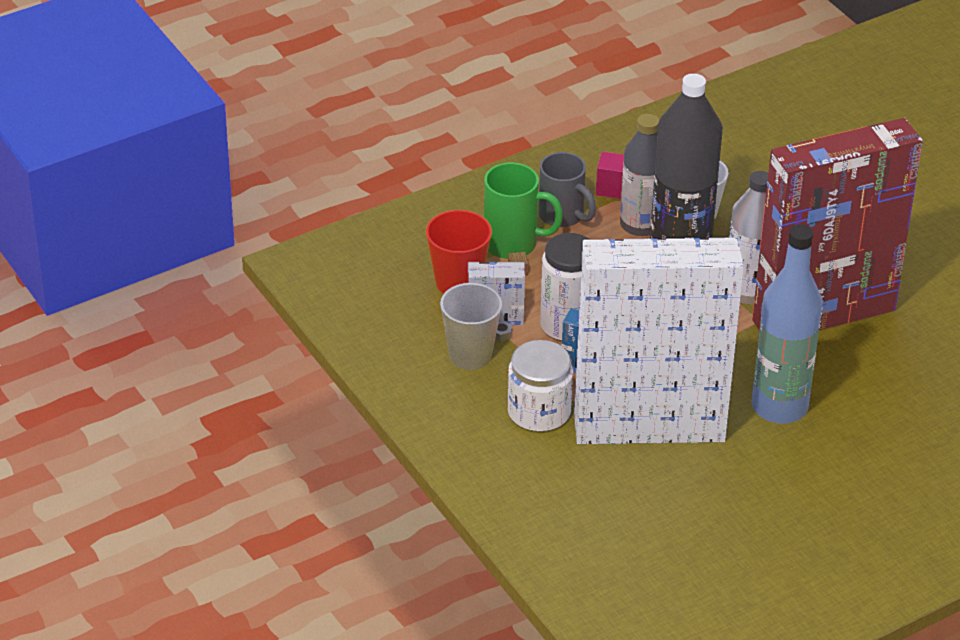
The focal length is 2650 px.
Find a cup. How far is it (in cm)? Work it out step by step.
Pixel: (470, 323)
Opposite edges: (471, 283), (471, 369)
Apparent size = 369 − 283 = 86 px
Physical size ≈ 11.6 cm
Depth = focal length × physical size ÷ apparent size = 2650 × 11.6 ÷ 86 = 357.4 cm
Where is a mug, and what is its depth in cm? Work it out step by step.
Pixel: (515, 209)
Opposite edges: (517, 163), (527, 253)
Apparent size = √((527 − 517)² + (253 − 163)²) = 91 px
Physical size ≈ 12.7 cm
Depth = focal length × physical size ÷ apparent size = 2650 × 12.7 ÷ 91 = 369.8 cm
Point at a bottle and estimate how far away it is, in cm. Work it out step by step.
Pixel: (686, 166)
Opposite edges: (656, 155), (719, 160)
Apparent size = √((719 − 656)² + (160 − 155)²) = 63 px
Physical size ≈ 8.5 cm
Depth = focal length × physical size ÷ apparent size = 2650 × 8.5 ÷ 63 = 357.5 cm
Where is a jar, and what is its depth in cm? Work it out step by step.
Pixel: (540, 385)
Opposite edges: (540, 340), (540, 430)
Apparent size = 430 − 340 = 90 px
Physical size ≈ 11.8 cm
Depth = focal length × physical size ÷ apparent size = 2650 × 11.8 ÷ 90 = 347.4 cm
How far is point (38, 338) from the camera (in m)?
4.688
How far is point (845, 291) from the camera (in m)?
3.604
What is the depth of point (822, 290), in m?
3.585
